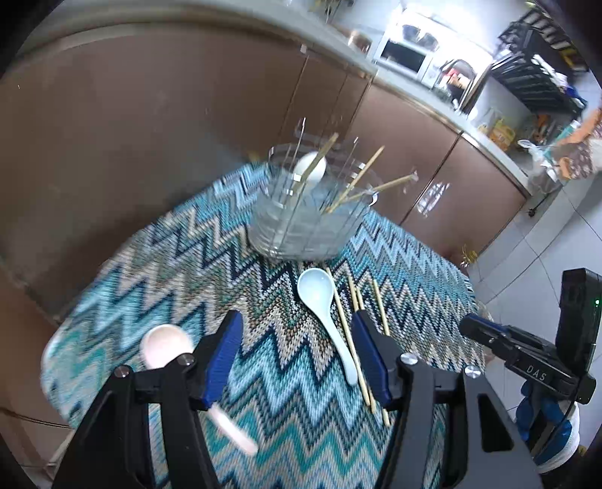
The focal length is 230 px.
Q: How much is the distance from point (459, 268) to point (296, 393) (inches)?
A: ~41.2 in
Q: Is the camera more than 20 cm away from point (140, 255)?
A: yep
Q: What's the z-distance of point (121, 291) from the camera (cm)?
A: ~20.5 cm
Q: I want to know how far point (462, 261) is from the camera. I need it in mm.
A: ~897 mm
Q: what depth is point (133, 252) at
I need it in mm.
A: ~238 mm
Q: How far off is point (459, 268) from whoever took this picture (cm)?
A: ~90.5 cm
